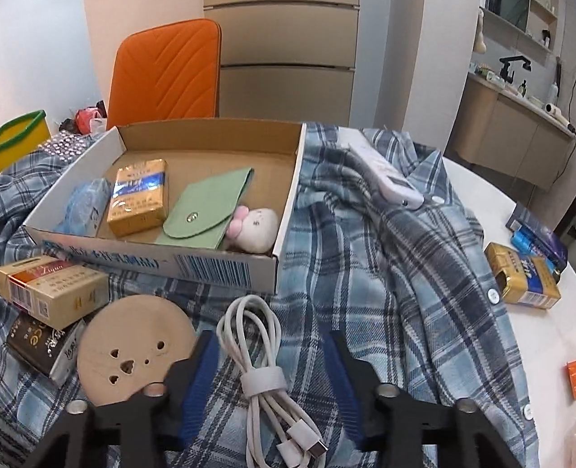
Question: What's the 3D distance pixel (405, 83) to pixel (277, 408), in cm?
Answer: Roughly 123.4 centimetres.

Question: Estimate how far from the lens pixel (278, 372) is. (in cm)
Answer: Looks like 12.6 centimetres.

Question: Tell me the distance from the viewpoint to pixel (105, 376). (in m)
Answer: Around 0.114 metres.

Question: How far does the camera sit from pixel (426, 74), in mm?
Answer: Its depth is about 862 millimetres.

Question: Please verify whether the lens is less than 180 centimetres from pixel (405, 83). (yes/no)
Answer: Yes.

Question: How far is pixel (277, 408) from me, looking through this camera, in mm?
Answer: Around 115 millimetres.

